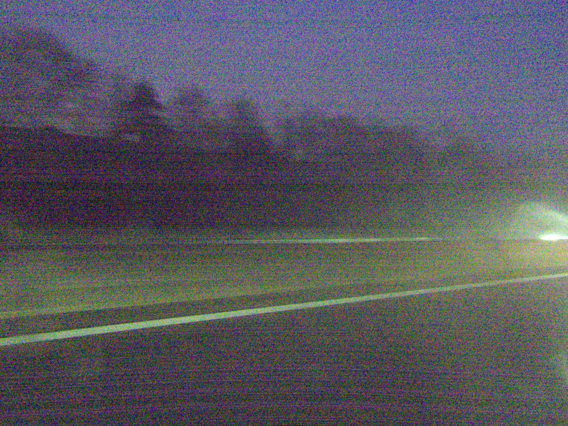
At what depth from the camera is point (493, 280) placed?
833 cm

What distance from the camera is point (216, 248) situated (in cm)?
672

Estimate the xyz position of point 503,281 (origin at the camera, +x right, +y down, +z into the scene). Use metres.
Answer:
(5.43, 1.62, 8.39)

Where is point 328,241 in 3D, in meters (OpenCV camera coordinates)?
(1.01, 0.62, 7.92)

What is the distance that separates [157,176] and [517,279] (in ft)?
96.3

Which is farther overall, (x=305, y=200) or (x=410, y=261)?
(x=305, y=200)

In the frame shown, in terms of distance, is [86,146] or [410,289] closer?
[410,289]

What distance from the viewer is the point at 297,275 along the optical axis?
7.28m

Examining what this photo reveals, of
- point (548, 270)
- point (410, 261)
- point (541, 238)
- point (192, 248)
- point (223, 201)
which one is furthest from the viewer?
point (223, 201)

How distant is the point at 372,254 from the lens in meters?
8.38

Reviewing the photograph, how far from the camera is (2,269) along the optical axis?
525 cm

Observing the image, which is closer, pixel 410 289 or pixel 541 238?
pixel 410 289

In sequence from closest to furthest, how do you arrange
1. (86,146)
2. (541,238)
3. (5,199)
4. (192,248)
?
(192,248), (541,238), (5,199), (86,146)

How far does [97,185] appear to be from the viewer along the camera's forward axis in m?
30.3

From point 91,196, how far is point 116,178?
2490 millimetres

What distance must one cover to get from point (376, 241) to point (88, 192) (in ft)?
94.6

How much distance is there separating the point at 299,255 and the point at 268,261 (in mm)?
754

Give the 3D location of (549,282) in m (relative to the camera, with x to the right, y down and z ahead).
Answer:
(6.39, 1.59, 8.13)

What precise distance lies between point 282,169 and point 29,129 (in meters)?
28.1

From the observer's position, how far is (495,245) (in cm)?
1057

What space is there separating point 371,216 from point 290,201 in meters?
11.1

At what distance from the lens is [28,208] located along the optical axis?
27187 millimetres

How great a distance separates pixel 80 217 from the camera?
2818cm
